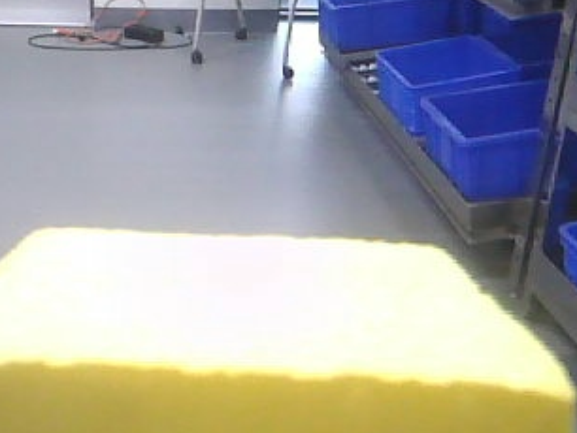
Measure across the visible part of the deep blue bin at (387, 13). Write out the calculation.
Actual size ~ 48.5 cm
Edge pixels: (320, 21), (453, 7)
Size in pixels = sqrt((453 - 320)**2 + (21 - 7)**2) = 134 px
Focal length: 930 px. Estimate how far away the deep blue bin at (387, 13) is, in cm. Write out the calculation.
Depth = focal length * actual size / size in pixels = 930 * 48.5 / 134 = 336.6 cm
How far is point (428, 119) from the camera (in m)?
2.401
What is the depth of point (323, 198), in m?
2.699
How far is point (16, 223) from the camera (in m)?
2.497
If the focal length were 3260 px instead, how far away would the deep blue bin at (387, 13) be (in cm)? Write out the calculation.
Depth = focal length * actual size / size in pixels = 3260 * 48.5 / 134 = 1179.9 cm
